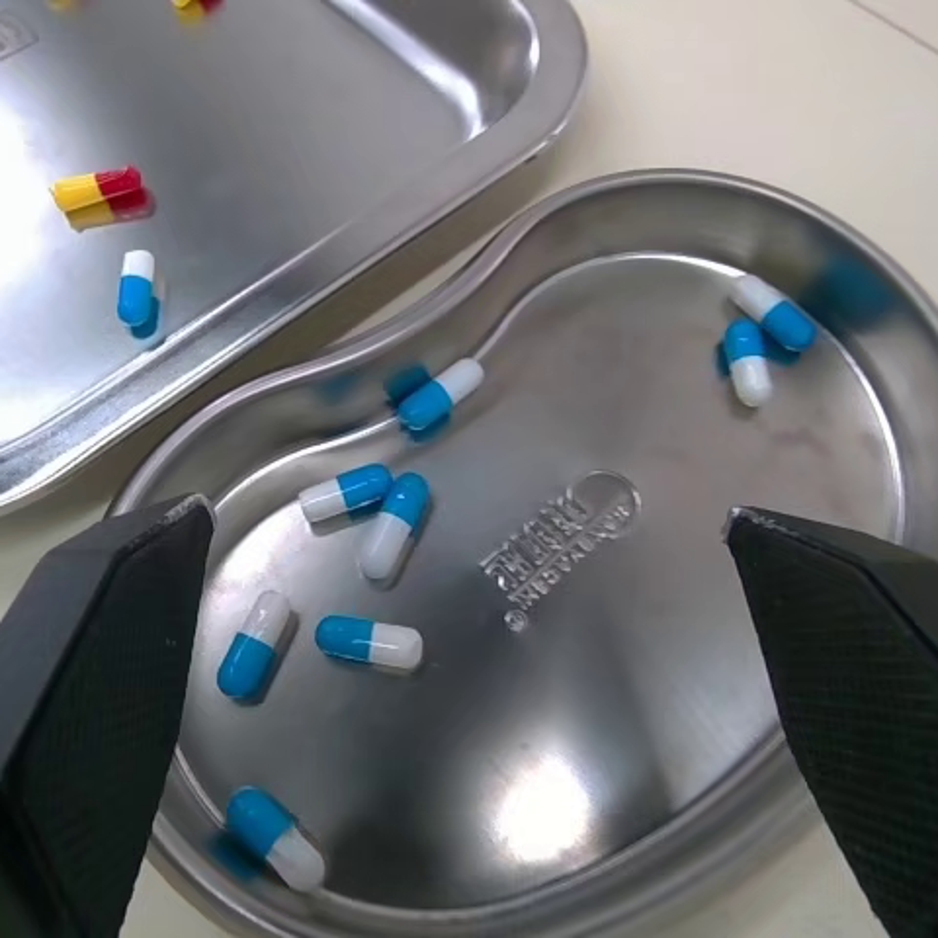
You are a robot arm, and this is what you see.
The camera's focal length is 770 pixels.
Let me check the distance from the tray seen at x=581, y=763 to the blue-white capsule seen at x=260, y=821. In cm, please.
I'd say 5.8 cm.
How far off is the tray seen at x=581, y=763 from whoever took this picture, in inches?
Estimated at 5.5 in.
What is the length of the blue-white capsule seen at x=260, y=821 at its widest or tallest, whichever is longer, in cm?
It measures roughly 2.1 cm.
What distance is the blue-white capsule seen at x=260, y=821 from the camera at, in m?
About 0.129 m from the camera.
